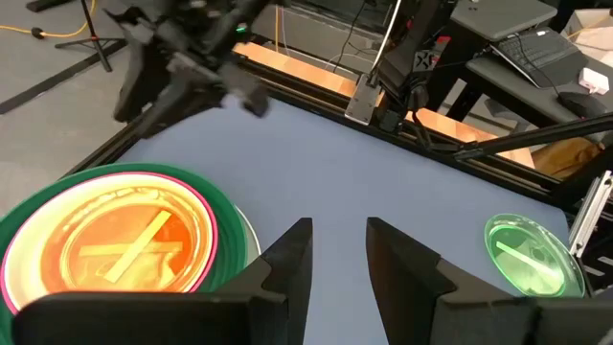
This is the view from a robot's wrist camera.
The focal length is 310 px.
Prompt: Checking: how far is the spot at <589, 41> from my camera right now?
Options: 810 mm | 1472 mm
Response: 1472 mm

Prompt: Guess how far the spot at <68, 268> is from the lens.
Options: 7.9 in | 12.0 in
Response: 12.0 in

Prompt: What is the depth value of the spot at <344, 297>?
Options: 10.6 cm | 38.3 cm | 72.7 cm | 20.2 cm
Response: 38.3 cm

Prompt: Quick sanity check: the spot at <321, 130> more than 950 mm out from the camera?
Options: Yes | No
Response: No

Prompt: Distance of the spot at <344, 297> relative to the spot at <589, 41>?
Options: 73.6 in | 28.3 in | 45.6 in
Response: 73.6 in

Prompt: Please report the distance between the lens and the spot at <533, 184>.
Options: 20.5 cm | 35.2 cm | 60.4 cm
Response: 60.4 cm

